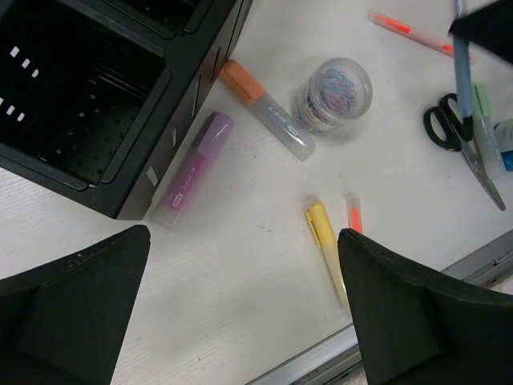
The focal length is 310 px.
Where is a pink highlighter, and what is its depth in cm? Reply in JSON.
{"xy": [218, 127], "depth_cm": 28.4}
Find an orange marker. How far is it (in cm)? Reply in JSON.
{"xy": [385, 22], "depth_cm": 35.0}
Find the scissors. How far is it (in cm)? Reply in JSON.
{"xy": [458, 134], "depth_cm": 36.5}
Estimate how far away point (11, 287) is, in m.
0.076
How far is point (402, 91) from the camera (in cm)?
35.4
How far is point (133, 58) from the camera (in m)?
0.178
